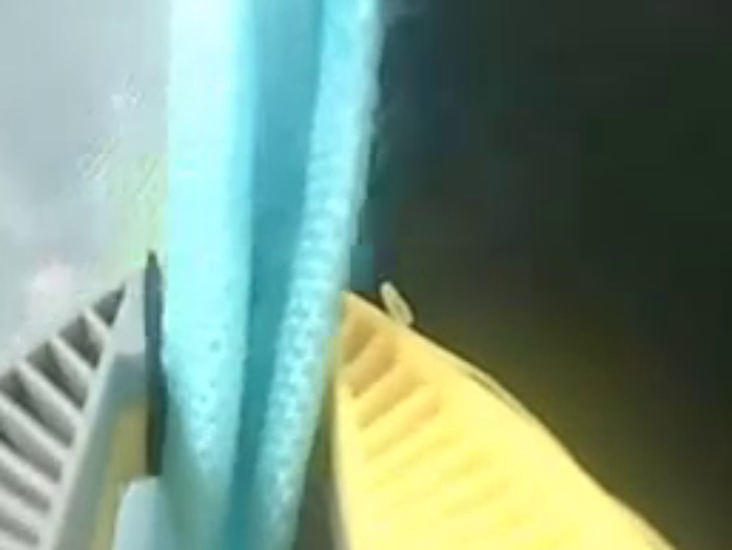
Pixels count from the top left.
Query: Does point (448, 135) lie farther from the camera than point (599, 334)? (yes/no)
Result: Yes
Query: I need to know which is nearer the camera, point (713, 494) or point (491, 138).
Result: point (713, 494)
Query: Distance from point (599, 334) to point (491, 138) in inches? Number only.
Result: 2.7
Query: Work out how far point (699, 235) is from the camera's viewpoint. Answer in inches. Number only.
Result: 12.3
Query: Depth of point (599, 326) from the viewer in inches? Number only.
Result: 12.0
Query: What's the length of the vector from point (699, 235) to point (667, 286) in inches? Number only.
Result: 0.6
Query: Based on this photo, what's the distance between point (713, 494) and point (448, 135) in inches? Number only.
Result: 4.7
